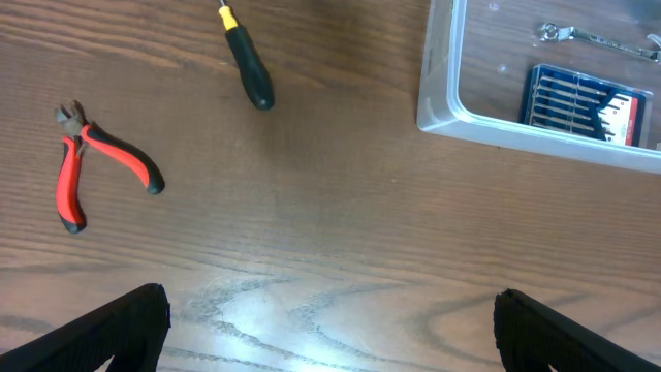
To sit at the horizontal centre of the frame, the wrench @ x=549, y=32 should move left.
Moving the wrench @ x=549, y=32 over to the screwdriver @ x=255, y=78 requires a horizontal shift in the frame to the left.
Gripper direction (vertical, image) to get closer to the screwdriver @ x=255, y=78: up.
